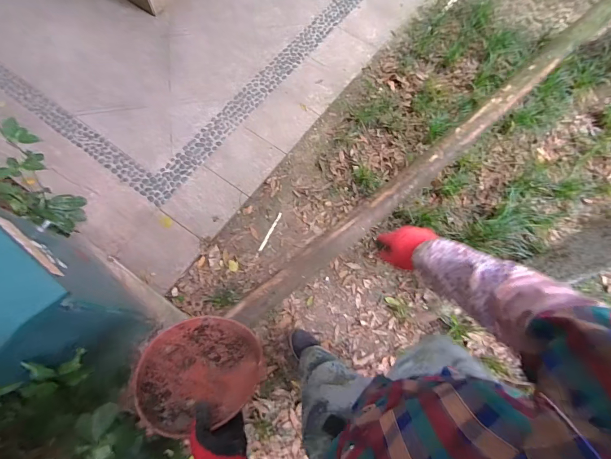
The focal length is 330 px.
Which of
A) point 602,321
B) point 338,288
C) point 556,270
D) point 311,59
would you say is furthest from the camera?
point 311,59

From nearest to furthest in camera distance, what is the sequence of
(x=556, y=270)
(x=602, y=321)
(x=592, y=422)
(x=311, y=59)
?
(x=592, y=422)
(x=602, y=321)
(x=556, y=270)
(x=311, y=59)

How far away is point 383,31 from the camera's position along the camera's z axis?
6.901 ft

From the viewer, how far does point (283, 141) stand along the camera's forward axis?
178.2 centimetres

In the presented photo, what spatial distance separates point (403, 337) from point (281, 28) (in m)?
1.912

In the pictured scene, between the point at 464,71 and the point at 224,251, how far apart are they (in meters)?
1.736

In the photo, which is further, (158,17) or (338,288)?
(158,17)

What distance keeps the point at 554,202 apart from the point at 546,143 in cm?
40.5

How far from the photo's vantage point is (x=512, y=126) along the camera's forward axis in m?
1.824

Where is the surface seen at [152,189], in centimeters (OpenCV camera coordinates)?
(-76.0, -19.7, 165.2)

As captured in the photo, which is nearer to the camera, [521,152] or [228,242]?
[228,242]

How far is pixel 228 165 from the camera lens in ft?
5.661

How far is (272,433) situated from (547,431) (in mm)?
1351

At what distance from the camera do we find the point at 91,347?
959mm

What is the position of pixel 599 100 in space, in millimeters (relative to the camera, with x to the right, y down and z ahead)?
(1768, -777, 2000)

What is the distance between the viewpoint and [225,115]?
5.985ft

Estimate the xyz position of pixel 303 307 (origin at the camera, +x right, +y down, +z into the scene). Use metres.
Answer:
(-0.011, 0.352, 1.494)

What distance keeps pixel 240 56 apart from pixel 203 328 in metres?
1.743

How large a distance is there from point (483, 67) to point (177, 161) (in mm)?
1805

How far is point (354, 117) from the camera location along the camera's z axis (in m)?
1.809

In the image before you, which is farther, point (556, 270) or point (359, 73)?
point (359, 73)

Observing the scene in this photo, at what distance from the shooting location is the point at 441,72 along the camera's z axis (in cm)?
192.7

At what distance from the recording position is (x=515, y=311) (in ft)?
1.395
